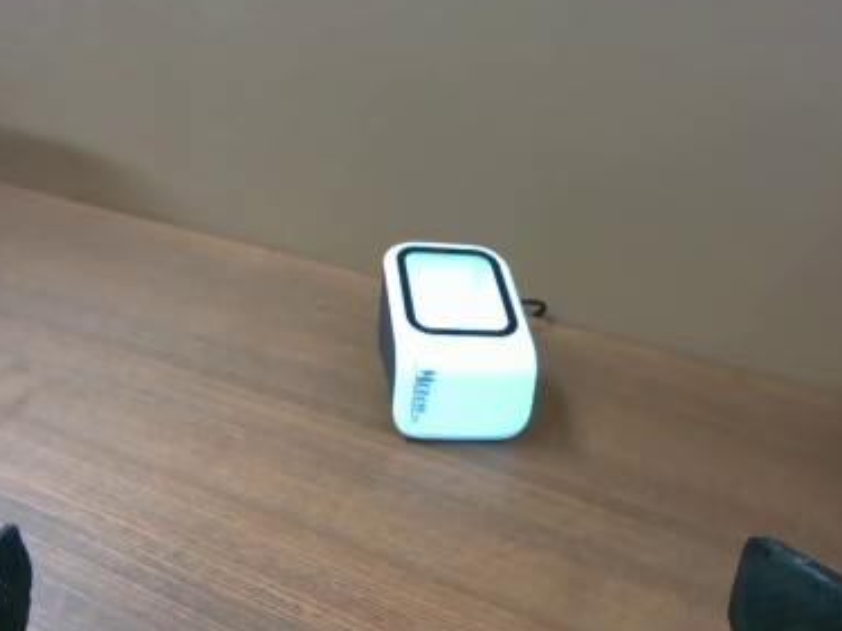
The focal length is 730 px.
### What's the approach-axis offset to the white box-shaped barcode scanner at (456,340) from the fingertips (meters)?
Looks like 0.327m.

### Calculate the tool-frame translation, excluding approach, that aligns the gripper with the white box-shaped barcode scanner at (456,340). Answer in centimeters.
You'd move 4.4cm right and 13.5cm down.

